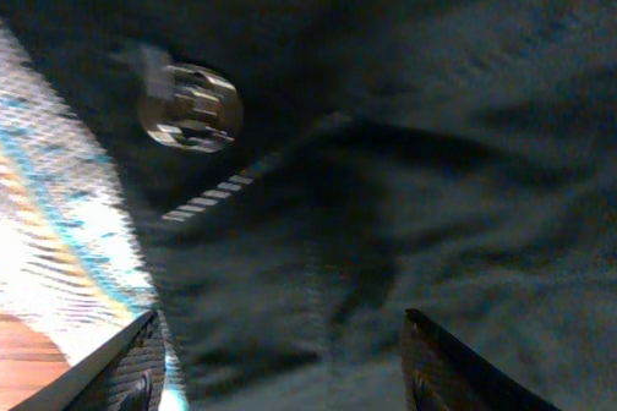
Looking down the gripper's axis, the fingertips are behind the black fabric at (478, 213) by 1.0 in.
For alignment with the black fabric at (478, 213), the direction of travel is right.
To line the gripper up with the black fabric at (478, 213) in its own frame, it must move 0.8 in up.
